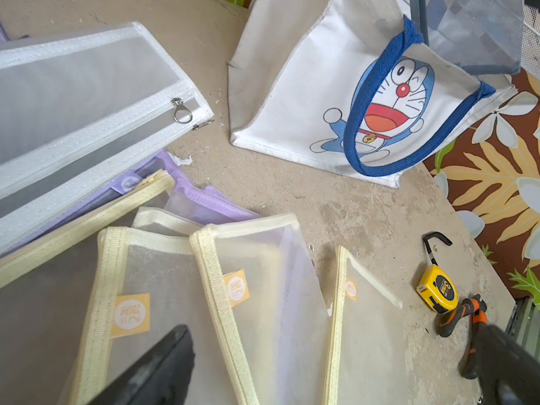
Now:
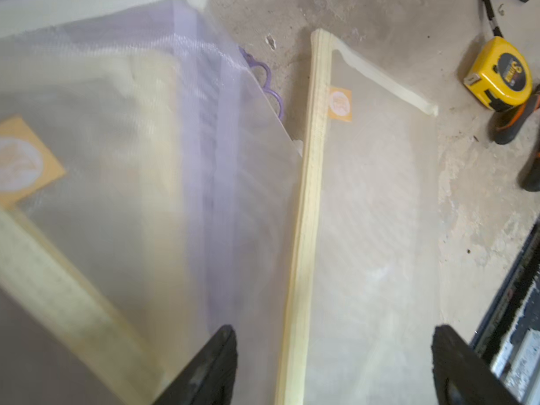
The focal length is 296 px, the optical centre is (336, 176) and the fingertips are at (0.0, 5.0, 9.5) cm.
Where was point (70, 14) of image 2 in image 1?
[255, 229]
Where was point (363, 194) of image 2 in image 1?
[361, 352]
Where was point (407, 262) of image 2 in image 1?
out of view
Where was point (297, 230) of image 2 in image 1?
[329, 362]
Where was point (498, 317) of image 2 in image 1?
out of view
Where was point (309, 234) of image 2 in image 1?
[336, 368]
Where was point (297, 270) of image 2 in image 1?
[329, 393]
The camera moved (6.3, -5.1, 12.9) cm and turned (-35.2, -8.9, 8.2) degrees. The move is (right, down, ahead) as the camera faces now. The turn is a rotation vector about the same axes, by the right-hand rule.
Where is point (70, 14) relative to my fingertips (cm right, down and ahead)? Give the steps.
Same point in image 1: (255, 229)
Lens distortion: small
Without the rotation = (255, 229) rotated by (35.2, 8.9, -8.2) degrees = (295, 48)
Disparity in x = 295 - 70 = 225 px
Pixels from centre = 295 - 336 = -41 px
Depth = (focal length * move right - pixels from centre * move ahead) / disparity = (296 * 6.3 - (-41) * 12.9) / 225 = (1864.8 - (-528.9)) / 225 = 2393.7 / 225 = 10.6 cm
Right of the camera: about -9.6 cm
Down from the camera: about -5.4 cm
From the fingertips = (right, down, depth) - fingertips = (-9.6, -5.4, 10.6) - (0.0, 5.0, 9.5) = (-9.6, -10.4, 1.1) cm
Would the fingertips close on that exact spot? no
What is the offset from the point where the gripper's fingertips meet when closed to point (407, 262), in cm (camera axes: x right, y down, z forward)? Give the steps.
Same point in image 1: out of view, so can't triangulate
Depth: about 20.9 cm
Right of the camera: about 5.0 cm
Down from the camera: about 5.7 cm
From the fingertips = (right, down, depth) - fingertips = (5.0, 5.7, 20.9) - (0.0, 5.0, 9.5) = (5.0, 0.7, 11.4) cm
Would the fingertips close on that exact spot? no
